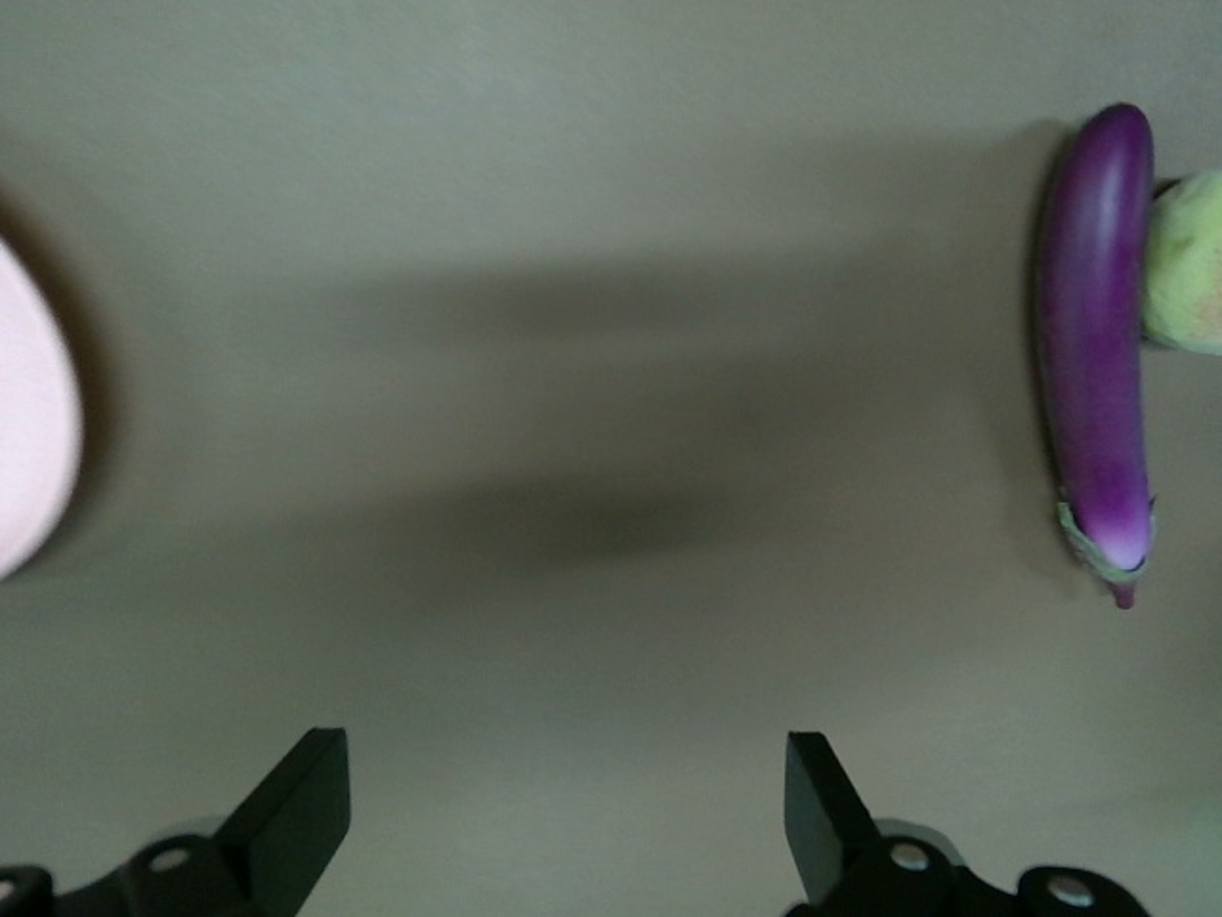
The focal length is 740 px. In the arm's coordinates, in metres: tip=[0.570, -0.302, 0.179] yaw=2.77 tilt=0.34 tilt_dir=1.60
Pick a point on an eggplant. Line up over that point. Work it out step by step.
Eggplant: pixel (1098, 344)
Going straight down, the gripper lands at: (536, 450)
Offset right in the picture ≈ 0.239 m
Offset up in the picture ≈ 0.044 m
Picture right, in the arm's axes = (cos(yaw), sin(yaw)) = (cos(2.77), sin(2.77)) = (-0.932, 0.363)
Picture up, in the arm's axes = (-sin(yaw), cos(yaw)) = (-0.363, -0.932)
Move = offset right * picture right + offset up * picture up = 0.239 * (-0.932, 0.363) + 0.044 * (-0.363, -0.932) = (-0.239, 0.046) m
New position = tip + move = (0.570, -0.302) + (-0.239, 0.046) = (0.331, -0.256) m
Distance to move = sqrt((-0.239)^2 + 0.046^2) = 0.243 m
Lined up to begin with (within 0.02 m)? 0.243 >= 0.02, so no
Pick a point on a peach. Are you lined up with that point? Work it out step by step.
Peach: pixel (1188, 258)
Going straight down, the gripper lands at: (536, 450)
Offset right in the picture ≈ 0.262 m
Offset up in the picture ≈ 0.080 m
Picture right, in the arm's axes = (cos(yaw), sin(yaw)) = (cos(2.77), sin(2.77)) = (-0.932, 0.363)
Picture up, in the arm's axes = (-sin(yaw), cos(yaw)) = (-0.363, -0.932)
Move = offset right * picture right + offset up * picture up = 0.262 * (-0.932, 0.363) + 0.080 * (-0.363, -0.932) = (-0.273, 0.021) m
New position = tip + move = (0.570, -0.302) + (-0.273, 0.021) = (0.297, -0.281) m
Distance to move = sqrt((-0.273)^2 + 0.021^2) = 0.274 m
Lined up (within 0.02 m)? 0.274 >= 0.02, so no
